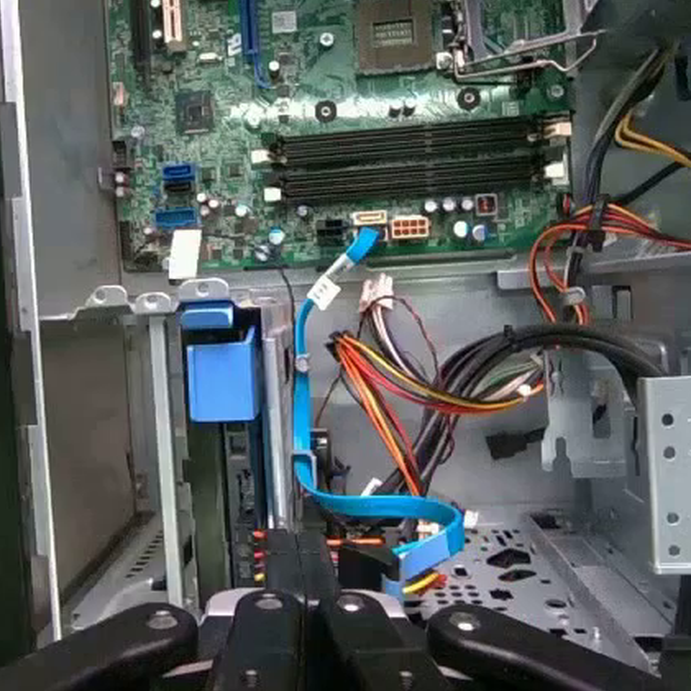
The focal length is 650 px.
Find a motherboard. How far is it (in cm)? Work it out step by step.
Location: (332, 69)
Edges: (110, 87), (568, 87)
Apparent size = 568 − 110 = 458 px
Actual size ≈ 24.3 cm
Distance = focal length × actual size ÷ apparent size = 650 × 24.3 ÷ 458 = 34.5 cm
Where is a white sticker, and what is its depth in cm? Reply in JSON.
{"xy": [186, 242], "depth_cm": 30.8}
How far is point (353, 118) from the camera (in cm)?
34.8
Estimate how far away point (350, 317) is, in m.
0.360
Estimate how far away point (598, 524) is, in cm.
33.3
